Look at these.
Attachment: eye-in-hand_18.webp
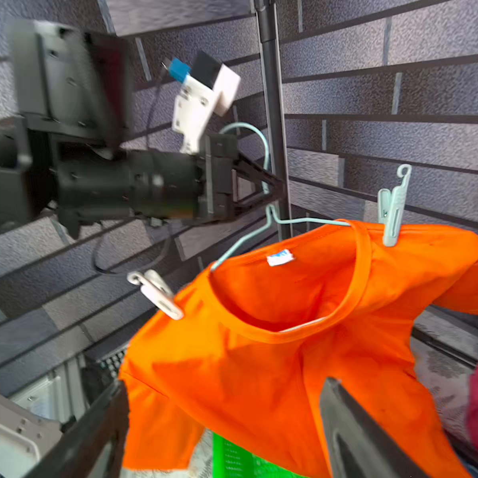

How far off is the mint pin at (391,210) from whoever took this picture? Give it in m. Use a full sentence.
The camera depth at the mint pin at (391,210) is 0.287 m.
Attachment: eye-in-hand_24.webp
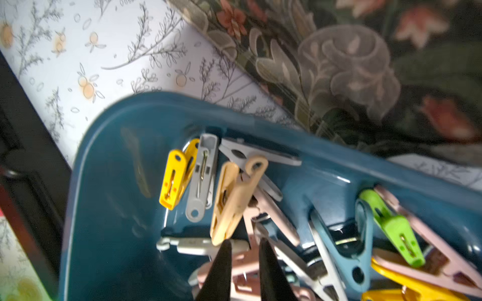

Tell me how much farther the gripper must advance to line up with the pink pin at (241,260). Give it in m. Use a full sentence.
Along the gripper's pointing direction, the pink pin at (241,260) lies ahead of the fingertips by 0.010 m.
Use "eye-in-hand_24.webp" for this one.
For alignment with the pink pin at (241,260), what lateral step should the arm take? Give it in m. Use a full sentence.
For the fingers to line up with the pink pin at (241,260), the hand should shift 0.002 m to the left.
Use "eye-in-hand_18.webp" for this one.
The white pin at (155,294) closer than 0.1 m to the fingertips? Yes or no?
No.
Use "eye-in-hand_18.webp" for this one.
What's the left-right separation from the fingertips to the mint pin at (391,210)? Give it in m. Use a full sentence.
The side-to-side move that centers the gripper on the mint pin at (391,210) is 0.180 m to the right.
